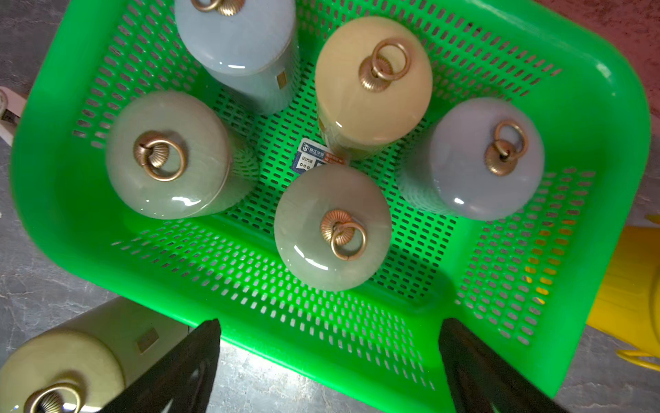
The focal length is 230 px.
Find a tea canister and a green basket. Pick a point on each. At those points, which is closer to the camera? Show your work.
Tea canister: pixel (182, 165), depth ≈ 14.1 cm
Green basket: pixel (512, 274), depth ≈ 19.1 cm
Depths: 14.1 < 19.1
Closer to the camera: tea canister
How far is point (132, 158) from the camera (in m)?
0.143
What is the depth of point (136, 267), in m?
0.148
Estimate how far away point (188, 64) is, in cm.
21.0
